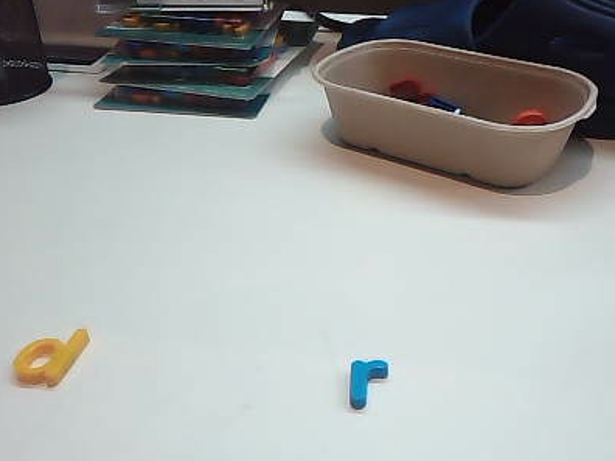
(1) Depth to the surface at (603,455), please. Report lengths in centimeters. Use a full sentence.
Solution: From the viewpoint of this photo, the surface at (603,455) is 26.3 cm away.
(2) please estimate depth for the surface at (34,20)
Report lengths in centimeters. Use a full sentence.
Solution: The surface at (34,20) appears at a camera distance of 60.1 cm.
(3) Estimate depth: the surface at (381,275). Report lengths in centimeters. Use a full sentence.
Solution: The surface at (381,275) has a depth from the camera of 36.9 cm.
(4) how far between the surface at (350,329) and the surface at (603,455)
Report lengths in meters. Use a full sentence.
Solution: Between the surface at (350,329) and the surface at (603,455), the distance is 0.123 m.
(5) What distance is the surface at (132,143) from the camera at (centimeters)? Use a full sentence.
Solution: The surface at (132,143) is at a depth of 51.8 cm.
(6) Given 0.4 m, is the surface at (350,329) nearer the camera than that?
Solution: Yes.
